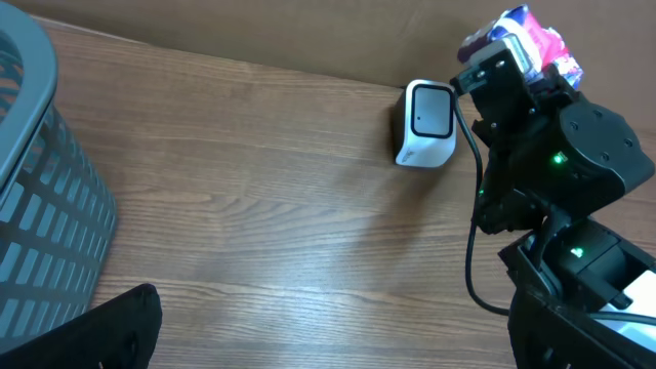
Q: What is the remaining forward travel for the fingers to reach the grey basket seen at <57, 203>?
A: Roughly 17.8 centimeters ahead of the tips.
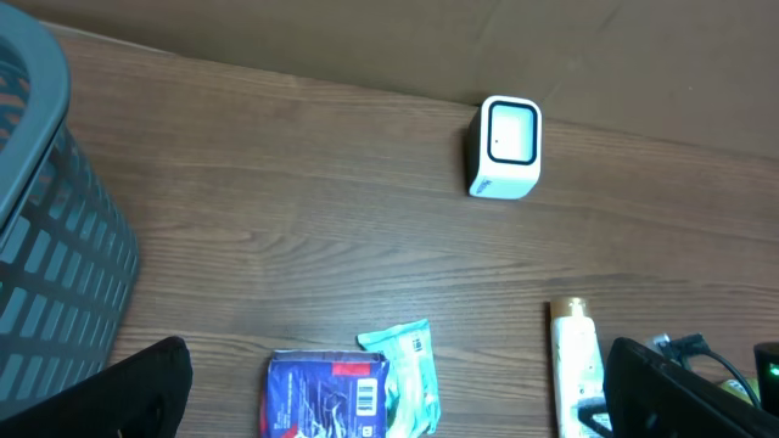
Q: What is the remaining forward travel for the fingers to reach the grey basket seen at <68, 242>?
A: Roughly 17.7 centimeters ahead of the tips.
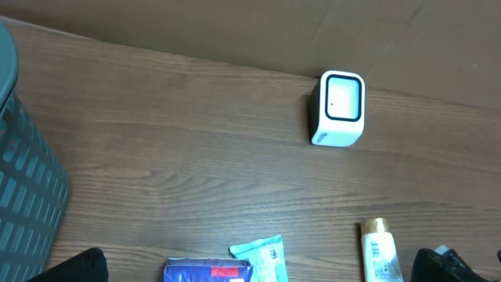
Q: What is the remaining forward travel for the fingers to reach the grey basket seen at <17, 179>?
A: Roughly 17.8 centimeters ahead of the tips.
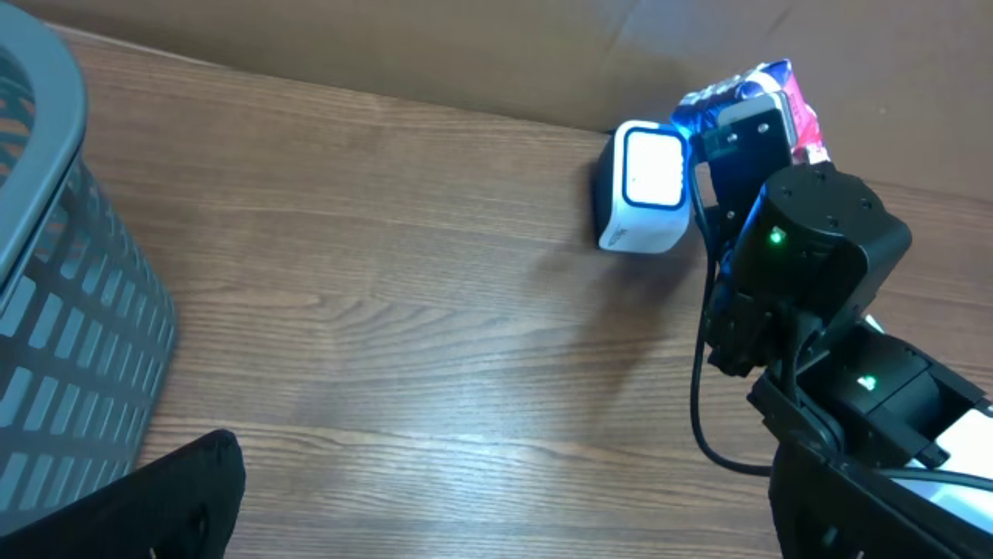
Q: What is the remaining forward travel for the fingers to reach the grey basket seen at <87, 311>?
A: Roughly 17.7 centimeters ahead of the tips.
